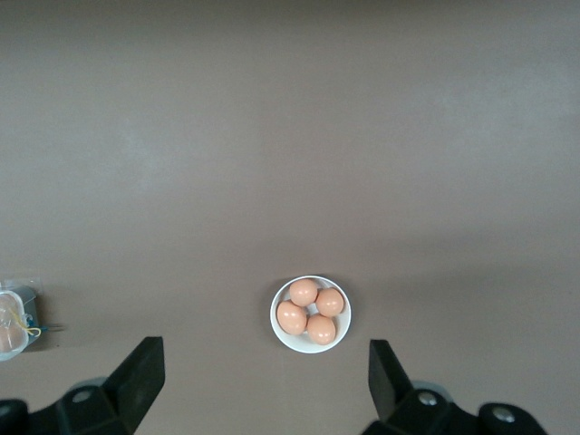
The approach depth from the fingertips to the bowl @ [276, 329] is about 34 centimetres.
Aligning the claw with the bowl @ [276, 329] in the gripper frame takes 1 centimetre left and 15 centimetres down.
